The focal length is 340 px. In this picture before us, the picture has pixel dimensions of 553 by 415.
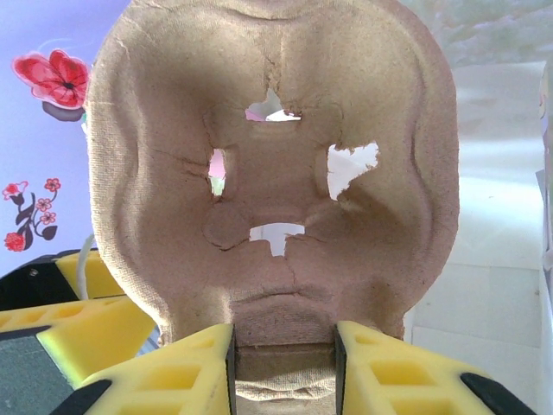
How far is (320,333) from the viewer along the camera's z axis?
94 millimetres

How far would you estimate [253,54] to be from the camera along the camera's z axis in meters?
0.10

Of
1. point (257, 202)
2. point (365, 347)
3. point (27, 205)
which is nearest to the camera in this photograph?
point (365, 347)

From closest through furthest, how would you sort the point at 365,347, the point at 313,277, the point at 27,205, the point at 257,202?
the point at 365,347 → the point at 313,277 → the point at 257,202 → the point at 27,205

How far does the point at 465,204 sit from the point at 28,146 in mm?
546

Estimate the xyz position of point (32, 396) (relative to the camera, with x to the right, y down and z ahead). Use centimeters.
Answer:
(-8.4, 6.4, 11.3)

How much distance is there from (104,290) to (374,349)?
0.17 m

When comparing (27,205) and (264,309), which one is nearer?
(264,309)

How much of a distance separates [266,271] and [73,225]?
53.0cm

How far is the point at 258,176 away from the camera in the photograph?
12.4 cm

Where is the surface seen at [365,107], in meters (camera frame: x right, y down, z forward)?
(0.026, -0.031, 0.102)

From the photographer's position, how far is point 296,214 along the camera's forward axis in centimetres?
11.9

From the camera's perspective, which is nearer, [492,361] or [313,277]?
[313,277]

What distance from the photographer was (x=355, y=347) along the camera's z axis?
7.5 cm

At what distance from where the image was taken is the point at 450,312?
13.51 inches

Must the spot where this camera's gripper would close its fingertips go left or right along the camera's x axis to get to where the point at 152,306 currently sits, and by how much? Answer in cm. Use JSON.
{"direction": "left", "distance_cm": 3.8}

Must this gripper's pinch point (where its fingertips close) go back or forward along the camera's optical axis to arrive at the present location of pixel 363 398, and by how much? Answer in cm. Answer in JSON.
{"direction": "back", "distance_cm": 3.4}

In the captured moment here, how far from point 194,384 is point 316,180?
7.7cm

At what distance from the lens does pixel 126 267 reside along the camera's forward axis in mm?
93

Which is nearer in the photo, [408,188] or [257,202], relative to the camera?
[408,188]

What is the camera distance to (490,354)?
318mm

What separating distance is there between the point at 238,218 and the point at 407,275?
0.191ft

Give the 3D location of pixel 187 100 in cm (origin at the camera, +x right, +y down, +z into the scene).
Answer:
(-2.9, -3.4, 10.6)

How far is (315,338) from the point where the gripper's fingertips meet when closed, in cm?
0.9

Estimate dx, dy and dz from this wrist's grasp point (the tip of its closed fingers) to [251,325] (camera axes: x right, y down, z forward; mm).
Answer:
(-9, -4, 1)

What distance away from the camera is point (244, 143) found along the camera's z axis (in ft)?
0.40

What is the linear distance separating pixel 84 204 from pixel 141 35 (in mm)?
516
